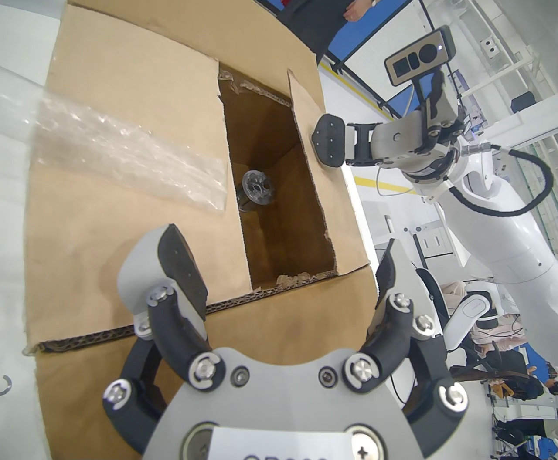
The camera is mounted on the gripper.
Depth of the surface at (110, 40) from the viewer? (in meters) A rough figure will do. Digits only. 0.14
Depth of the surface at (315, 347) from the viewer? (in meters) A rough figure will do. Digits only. 0.17
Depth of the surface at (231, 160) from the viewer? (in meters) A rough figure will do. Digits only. 0.36
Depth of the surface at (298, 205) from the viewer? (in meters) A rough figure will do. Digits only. 0.37
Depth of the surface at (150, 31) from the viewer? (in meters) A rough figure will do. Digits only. 0.16
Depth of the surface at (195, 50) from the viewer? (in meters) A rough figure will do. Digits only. 0.19
